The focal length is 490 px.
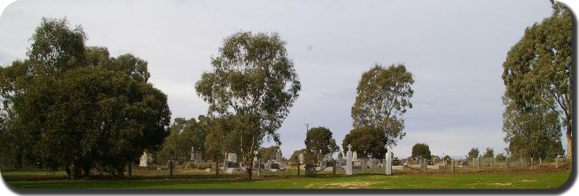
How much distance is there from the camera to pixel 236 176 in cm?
3225

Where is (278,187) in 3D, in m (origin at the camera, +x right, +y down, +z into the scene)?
(-0.47, 3.75, 20.23)

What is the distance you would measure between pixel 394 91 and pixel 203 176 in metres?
28.6

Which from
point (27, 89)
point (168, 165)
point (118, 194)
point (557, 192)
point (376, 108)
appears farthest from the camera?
point (376, 108)

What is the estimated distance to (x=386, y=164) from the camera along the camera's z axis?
1340 inches

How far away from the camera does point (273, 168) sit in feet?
132

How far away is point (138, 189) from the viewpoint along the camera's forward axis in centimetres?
1917

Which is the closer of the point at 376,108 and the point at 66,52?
the point at 66,52

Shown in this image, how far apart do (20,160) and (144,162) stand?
1119 cm

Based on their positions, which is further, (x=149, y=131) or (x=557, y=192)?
(x=149, y=131)

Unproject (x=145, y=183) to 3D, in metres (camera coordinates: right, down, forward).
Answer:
(-6.91, 4.12, 23.27)

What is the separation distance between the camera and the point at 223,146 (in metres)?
32.0

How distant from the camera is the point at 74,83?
82.3ft

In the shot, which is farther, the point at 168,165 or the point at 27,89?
the point at 168,165

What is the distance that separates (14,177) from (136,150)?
675 cm

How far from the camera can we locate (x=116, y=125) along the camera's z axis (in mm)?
26016

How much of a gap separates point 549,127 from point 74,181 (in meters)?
46.6

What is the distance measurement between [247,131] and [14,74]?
21.0 metres

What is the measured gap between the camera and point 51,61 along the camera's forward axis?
28625 mm

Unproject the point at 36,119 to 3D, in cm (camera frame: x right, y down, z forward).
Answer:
(-1268, 107, 2434)

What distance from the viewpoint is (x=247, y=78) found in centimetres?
2950

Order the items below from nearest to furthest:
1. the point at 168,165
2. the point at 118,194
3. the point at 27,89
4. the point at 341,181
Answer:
the point at 118,194 < the point at 341,181 < the point at 27,89 < the point at 168,165

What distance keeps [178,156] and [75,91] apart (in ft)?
157
